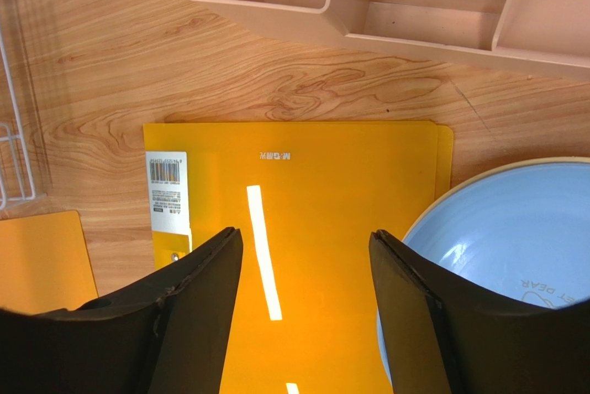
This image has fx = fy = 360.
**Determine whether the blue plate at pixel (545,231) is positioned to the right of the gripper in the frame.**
Yep.

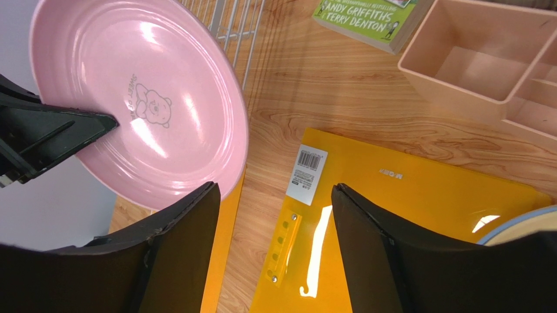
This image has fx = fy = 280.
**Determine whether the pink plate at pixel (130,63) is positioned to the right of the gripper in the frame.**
Nope.

